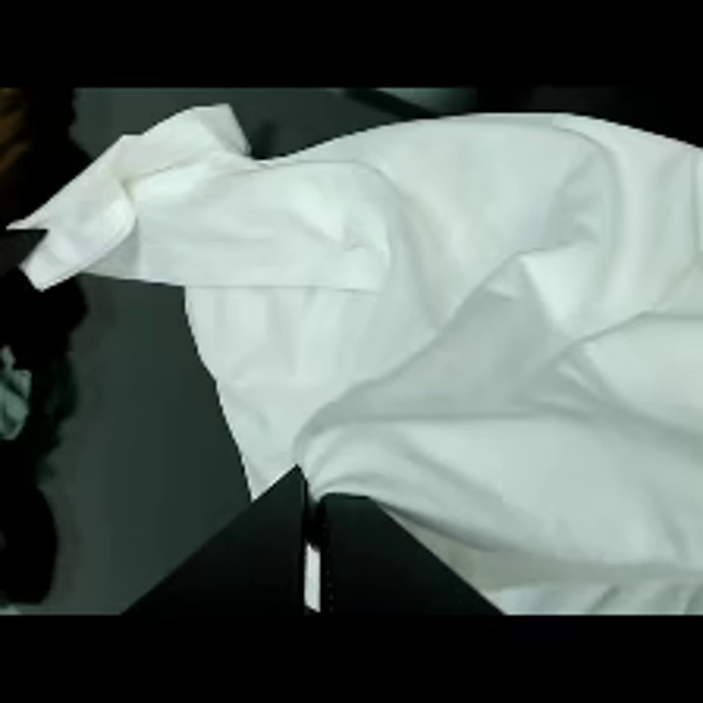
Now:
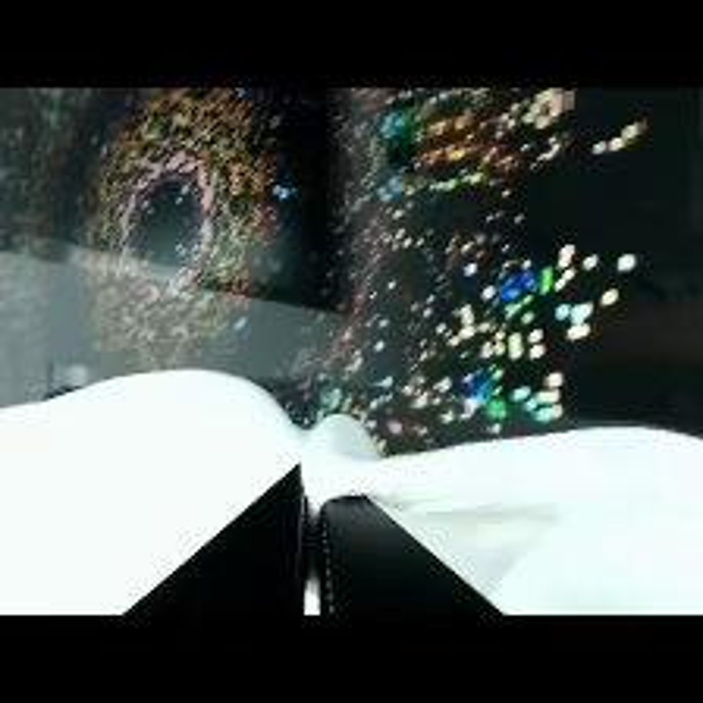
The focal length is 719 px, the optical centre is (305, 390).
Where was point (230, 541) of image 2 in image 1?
on the gripper
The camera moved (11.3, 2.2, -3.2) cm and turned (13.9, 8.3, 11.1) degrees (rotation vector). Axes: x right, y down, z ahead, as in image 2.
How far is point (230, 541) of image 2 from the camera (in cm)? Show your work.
Same point in image 1: it moves with the camera, so can't triangulate
Depth by eye ~ 12.1 cm
